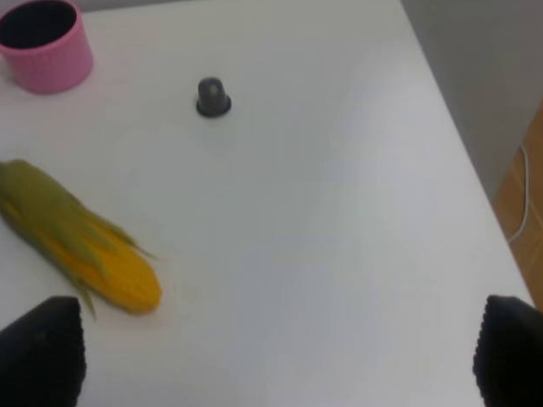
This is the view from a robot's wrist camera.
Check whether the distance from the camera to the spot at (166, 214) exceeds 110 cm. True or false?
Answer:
False.
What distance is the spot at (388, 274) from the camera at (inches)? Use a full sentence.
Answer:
Along the camera's viewing axis, the spot at (388, 274) is 16.4 in out.
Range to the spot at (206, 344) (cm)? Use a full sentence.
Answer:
The spot at (206, 344) lies at roughly 39.0 cm from the camera.
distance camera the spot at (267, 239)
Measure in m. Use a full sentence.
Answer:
The range from the camera to the spot at (267, 239) is 0.441 m.
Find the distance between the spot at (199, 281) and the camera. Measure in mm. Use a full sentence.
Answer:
Looking through the camera, the spot at (199, 281) is about 421 mm away.
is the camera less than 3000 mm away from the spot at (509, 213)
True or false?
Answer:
True.
